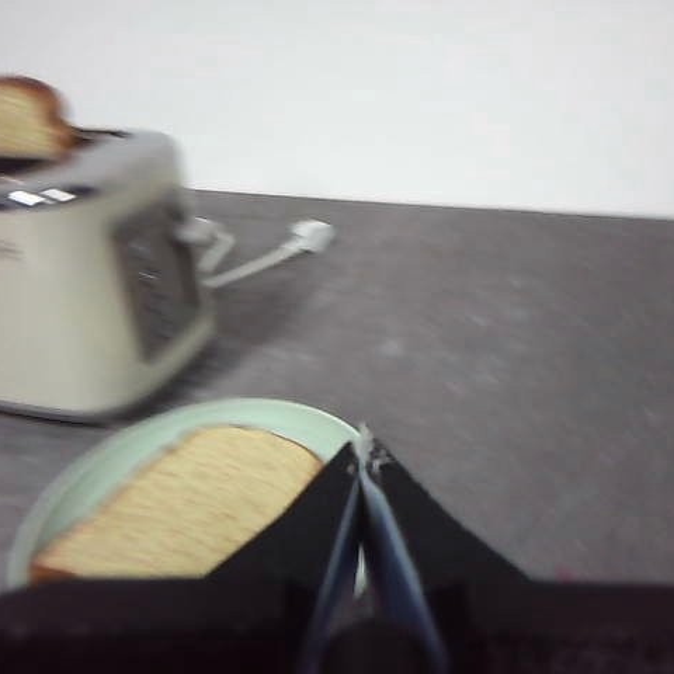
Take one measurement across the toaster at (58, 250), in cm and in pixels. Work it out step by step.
True span ≈ 17.4 cm
Edge pixels: (57, 159), (60, 416)
Apparent span = √((60 − 57)² + (416 − 159)²) = 257 px
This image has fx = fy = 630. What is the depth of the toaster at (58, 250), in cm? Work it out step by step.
Depth = focal length × true span ÷ apparent span = 630 × 17.4 ÷ 257 = 42.7 cm
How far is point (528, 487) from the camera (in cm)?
38.7
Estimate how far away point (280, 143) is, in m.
0.828
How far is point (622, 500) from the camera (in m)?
0.374
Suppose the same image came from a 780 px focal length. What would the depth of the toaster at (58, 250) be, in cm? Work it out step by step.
Depth = focal length × true span ÷ apparent span = 780 × 17.4 ÷ 257 = 52.8 cm
